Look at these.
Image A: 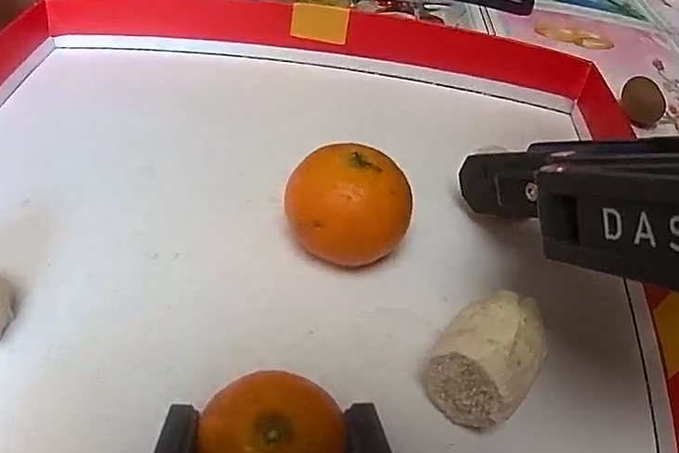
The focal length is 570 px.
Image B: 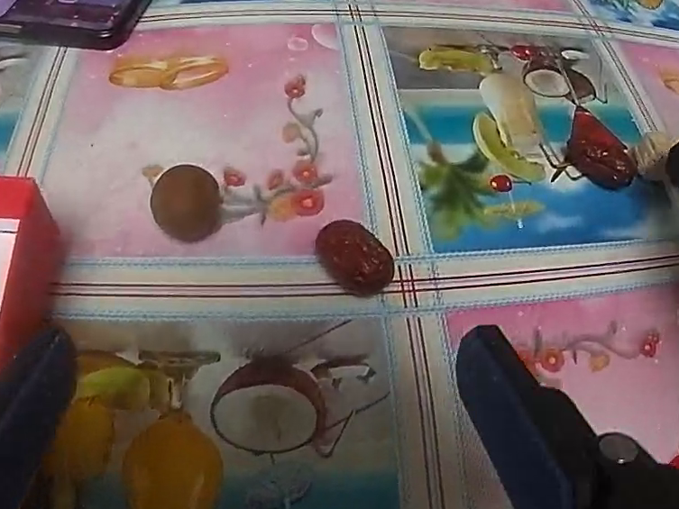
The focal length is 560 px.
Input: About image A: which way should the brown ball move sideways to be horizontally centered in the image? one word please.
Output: left
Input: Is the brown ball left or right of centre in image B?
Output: left
